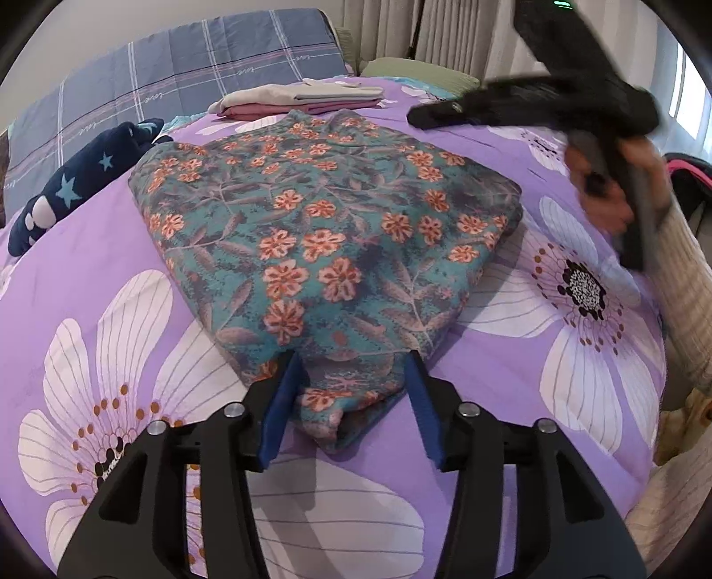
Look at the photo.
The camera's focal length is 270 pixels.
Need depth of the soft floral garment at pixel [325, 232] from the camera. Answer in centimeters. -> 14.0 cm.
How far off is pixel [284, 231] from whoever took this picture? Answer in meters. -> 0.140 m.
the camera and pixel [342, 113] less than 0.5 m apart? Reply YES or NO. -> YES.
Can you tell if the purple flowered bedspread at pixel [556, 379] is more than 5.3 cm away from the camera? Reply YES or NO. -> YES.
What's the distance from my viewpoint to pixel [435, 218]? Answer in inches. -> 6.2 in.
